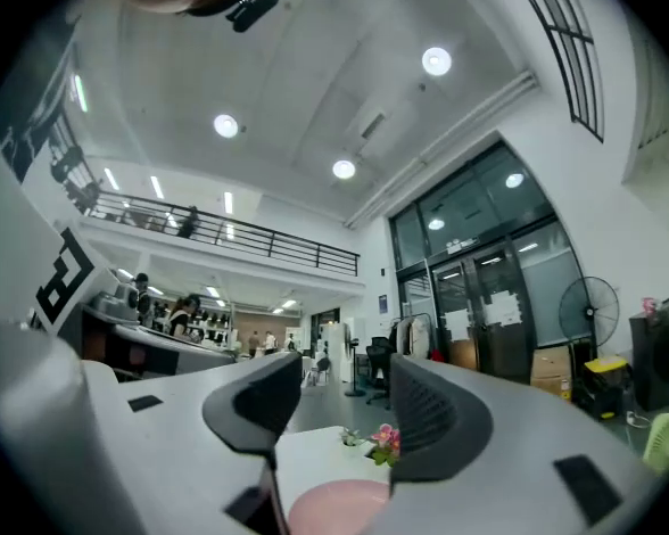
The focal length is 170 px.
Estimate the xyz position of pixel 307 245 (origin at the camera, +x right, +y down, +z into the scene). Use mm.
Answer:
(-855, -707, 5480)

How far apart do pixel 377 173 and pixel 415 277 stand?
3538 millimetres

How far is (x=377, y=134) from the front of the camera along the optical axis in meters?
3.725

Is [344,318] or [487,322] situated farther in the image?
[344,318]

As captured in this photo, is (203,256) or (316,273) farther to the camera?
(316,273)

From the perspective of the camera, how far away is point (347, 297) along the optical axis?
623.3cm

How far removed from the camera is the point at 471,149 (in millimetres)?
2915

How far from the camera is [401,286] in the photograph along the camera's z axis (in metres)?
4.680

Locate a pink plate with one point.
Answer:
(332, 516)

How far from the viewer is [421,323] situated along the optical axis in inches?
131.30

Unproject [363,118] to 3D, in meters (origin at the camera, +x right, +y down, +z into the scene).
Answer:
(0.663, -3.626, 3.441)

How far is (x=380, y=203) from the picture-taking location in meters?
5.298

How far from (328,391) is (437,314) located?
3182mm

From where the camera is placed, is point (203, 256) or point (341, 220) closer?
point (203, 256)

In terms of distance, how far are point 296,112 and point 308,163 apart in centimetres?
167.8

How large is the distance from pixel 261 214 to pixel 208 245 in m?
2.061

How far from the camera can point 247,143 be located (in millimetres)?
4390

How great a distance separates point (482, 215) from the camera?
2906mm
